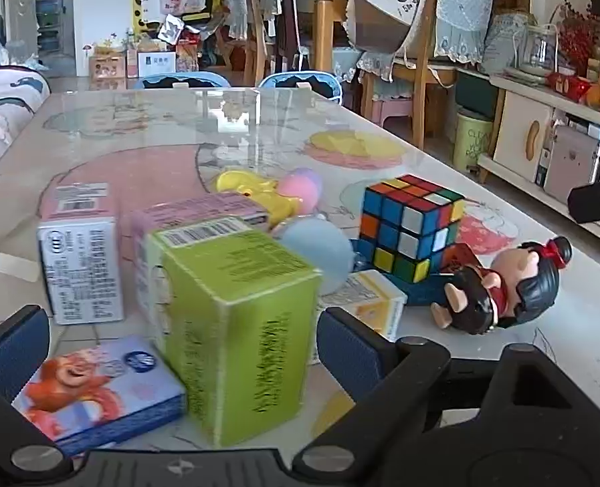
From the viewpoint of this photo, pixel x=579, y=3 is 1.7 m away.
Pixel x=100, y=43 has a depth from the camera of 3.4 m.
Pixel x=579, y=3 and pixel x=274, y=43 sit about 1.5 m from each other.
Behind pixel x=167, y=139, at a greater camera distance, sits pixel x=274, y=43, by 1.7 m.
Pixel x=134, y=420 is at a depth of 0.2 m.
Weighing pixel x=340, y=469 against pixel x=260, y=27 for camera distance, the nearer is pixel x=340, y=469.
The segment joining pixel x=340, y=469 and pixel x=134, y=420 has a length of 0.2 m.
